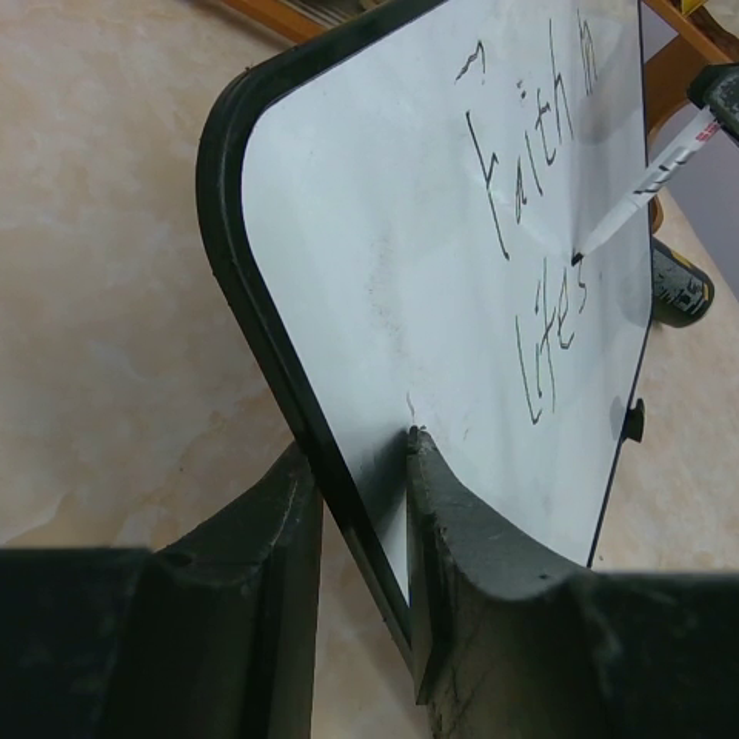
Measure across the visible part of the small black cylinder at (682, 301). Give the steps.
Physical span ≈ 6.3 cm
Opposite edges: (682, 256), (682, 327)
Span in pixels = 327 - 256 = 71 px
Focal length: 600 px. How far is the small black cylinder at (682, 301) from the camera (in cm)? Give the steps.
Distance = focal length · physical span / span in pixels = 600 · 6.3 / 71 = 53.2 cm
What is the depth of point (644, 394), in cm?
50.0
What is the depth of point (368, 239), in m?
0.125
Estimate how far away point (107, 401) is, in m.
0.247
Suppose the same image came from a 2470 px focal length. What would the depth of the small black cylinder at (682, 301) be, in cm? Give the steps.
Distance = focal length · physical span / span in pixels = 2470 · 6.3 / 71 = 219.2 cm
